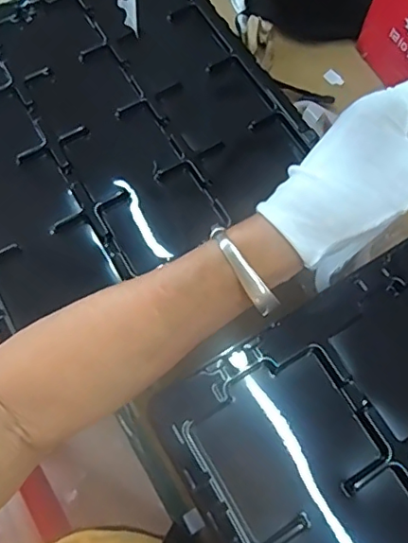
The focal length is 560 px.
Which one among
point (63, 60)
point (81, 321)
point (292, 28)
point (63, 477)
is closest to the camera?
point (81, 321)

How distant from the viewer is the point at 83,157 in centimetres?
51.8

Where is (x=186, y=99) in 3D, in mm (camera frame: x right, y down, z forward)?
(-18, -169, 535)

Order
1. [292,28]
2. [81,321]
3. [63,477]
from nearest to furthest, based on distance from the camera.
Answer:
1. [81,321]
2. [292,28]
3. [63,477]

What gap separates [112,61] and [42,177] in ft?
0.462

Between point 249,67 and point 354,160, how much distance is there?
309 millimetres

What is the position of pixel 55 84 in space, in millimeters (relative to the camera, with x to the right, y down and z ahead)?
(-148, -187, 545)

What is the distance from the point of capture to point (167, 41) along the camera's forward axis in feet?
1.830

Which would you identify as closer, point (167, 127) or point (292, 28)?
point (167, 127)

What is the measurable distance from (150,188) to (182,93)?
0.348 ft

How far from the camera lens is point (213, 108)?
528mm

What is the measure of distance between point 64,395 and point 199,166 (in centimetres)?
26.5

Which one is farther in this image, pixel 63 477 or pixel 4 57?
pixel 63 477

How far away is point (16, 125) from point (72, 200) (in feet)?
0.329

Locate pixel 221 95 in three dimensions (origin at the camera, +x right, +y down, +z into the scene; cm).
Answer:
(1.7, -17.3, 53.2)

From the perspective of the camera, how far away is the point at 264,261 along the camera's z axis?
0.296 metres

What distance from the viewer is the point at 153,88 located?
21.30 inches

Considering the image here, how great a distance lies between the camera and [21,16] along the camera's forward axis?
22.38 inches

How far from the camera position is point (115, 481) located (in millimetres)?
1247

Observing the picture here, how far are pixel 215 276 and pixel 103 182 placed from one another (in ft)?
0.788

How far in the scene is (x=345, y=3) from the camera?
2.422ft

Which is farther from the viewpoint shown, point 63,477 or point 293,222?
point 63,477

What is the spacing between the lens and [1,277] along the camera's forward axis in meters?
0.483
